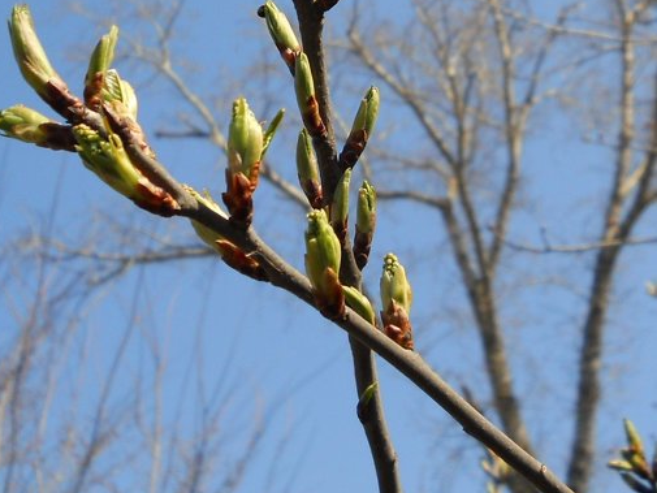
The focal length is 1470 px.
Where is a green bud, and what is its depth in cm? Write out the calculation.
Pixel: (120, 171)
Edge pixels: (73, 128), (172, 215)
Size in the image = √((172 - 73)² + (215 - 128)²) = 132 px
True size ≈ 1.9 cm
Distance = focal length · true size / size in the image = 1470 · 1.9 / 132 = 21.2 cm
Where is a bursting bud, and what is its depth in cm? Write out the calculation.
Pixel: (242, 163)
Edge pixels: (240, 225), (245, 99)
Size in the image = √((245 - 240)² + (225 - 99)²) = 126 px
True size ≈ 2.0 cm
Distance = focal length · true size / size in the image = 1470 · 2.0 / 126 = 23.3 cm
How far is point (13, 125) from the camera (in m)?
0.224
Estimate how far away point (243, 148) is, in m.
0.229
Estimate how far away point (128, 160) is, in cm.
21.8
